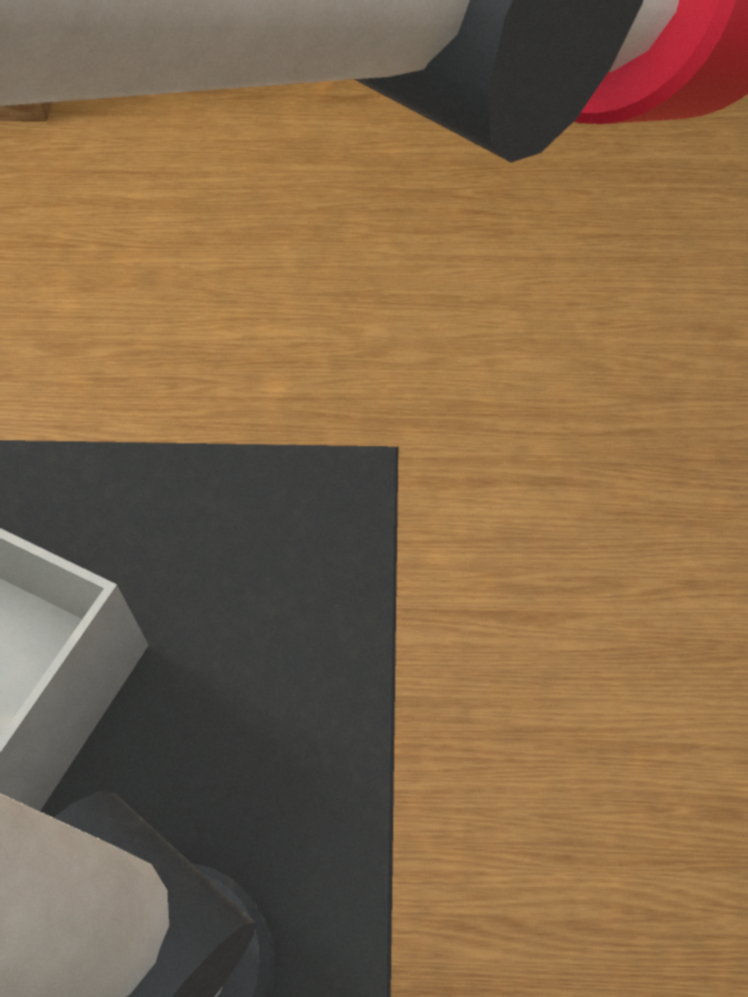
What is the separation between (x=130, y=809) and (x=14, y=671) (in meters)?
0.199

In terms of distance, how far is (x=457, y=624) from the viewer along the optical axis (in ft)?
5.102

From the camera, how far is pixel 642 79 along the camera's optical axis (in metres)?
0.264

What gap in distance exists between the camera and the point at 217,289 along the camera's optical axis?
1.905 meters

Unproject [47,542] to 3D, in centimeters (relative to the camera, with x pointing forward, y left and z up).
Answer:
(56.9, 18.5, -2.5)

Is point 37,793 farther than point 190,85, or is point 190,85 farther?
point 37,793

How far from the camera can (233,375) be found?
1802 millimetres

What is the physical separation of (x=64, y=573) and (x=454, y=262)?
1562mm

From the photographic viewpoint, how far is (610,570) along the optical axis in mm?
1600

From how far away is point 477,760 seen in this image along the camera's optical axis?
144.8 cm

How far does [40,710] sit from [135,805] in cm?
7.8

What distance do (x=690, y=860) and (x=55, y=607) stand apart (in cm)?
111.7

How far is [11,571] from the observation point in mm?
530

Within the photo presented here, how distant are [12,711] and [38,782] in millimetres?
52

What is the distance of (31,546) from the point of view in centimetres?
48.3

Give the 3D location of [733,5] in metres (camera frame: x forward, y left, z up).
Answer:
(0.247, -0.089, 0.121)

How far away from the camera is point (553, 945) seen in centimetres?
132.3

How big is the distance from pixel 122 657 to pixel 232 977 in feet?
0.540

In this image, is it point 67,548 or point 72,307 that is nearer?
point 67,548

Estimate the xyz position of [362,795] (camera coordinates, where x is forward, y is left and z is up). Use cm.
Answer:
(49.6, 0.6, -14.7)

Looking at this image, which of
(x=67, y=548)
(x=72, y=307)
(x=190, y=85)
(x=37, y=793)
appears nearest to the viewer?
(x=190, y=85)

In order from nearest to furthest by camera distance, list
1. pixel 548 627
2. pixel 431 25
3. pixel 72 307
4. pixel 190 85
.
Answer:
pixel 190 85, pixel 431 25, pixel 548 627, pixel 72 307

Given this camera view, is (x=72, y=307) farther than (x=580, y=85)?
Yes
